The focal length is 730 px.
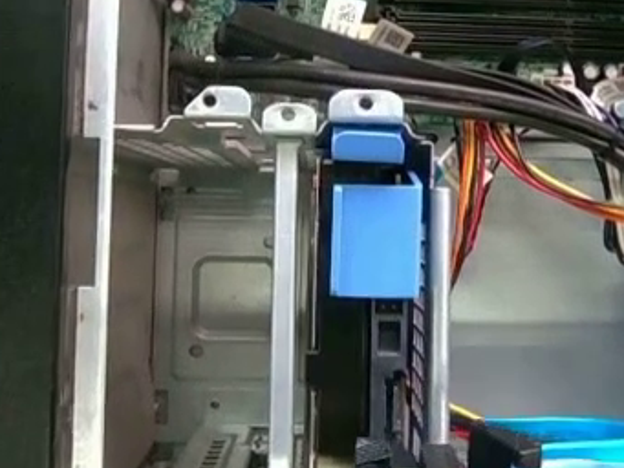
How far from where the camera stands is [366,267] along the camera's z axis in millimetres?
168

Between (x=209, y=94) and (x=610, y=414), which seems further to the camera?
(x=610, y=414)

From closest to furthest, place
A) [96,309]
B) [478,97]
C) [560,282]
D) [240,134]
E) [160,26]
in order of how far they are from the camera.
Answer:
[96,309], [240,134], [478,97], [160,26], [560,282]

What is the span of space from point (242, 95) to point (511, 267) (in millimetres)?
196

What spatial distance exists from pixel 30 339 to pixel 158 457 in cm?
17.5

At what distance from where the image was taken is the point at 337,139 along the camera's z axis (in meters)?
0.163

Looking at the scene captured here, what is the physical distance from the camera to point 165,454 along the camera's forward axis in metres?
0.319

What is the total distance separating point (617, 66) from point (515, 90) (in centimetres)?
8.2

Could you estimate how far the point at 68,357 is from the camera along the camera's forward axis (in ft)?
0.515

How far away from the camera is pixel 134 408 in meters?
0.278

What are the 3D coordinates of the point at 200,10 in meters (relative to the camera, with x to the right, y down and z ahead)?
(-0.047, -0.096, 0.307)

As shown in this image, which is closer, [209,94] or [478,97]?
[209,94]

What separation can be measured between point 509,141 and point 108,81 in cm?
14.5

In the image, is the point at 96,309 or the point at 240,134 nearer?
the point at 96,309

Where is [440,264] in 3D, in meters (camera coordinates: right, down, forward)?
(0.031, 0.007, 0.176)

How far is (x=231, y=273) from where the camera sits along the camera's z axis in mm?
324

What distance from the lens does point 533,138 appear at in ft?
1.046

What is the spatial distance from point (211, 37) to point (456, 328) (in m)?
0.167

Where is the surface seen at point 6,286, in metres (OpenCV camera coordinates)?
(-0.062, 0.010, 0.152)

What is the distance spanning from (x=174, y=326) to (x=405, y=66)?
157 millimetres

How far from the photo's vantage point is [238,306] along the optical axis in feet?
1.065

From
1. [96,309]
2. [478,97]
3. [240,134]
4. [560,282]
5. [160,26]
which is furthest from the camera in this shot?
[560,282]

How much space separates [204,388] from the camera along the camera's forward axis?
32.4cm
